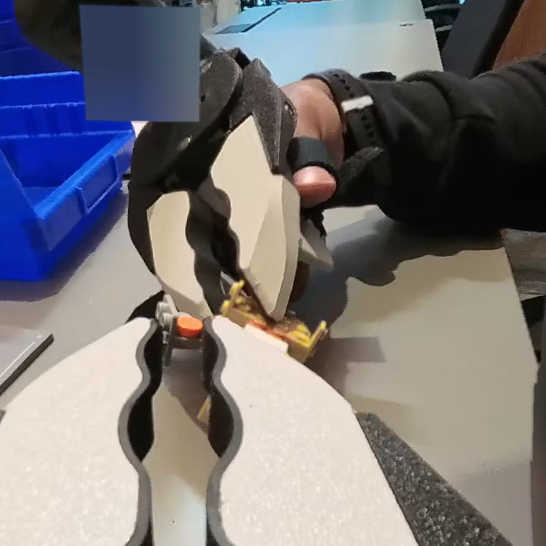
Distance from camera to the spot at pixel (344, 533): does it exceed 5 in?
no
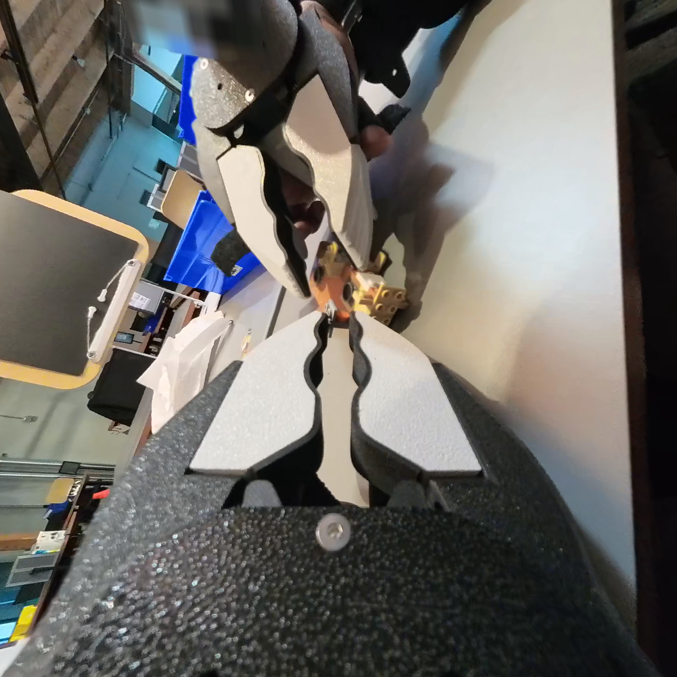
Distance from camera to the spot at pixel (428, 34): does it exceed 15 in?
no
